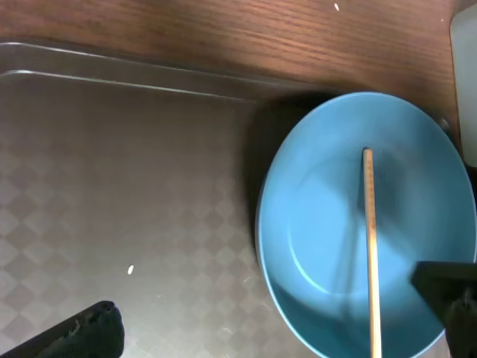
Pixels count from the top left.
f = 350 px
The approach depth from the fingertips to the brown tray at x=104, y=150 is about 14.7 cm.
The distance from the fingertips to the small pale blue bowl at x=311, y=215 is 19.3 cm.
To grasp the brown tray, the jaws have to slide left.
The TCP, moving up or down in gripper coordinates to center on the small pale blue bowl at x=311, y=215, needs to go 6.8 cm down.
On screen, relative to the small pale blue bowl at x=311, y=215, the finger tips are lower.
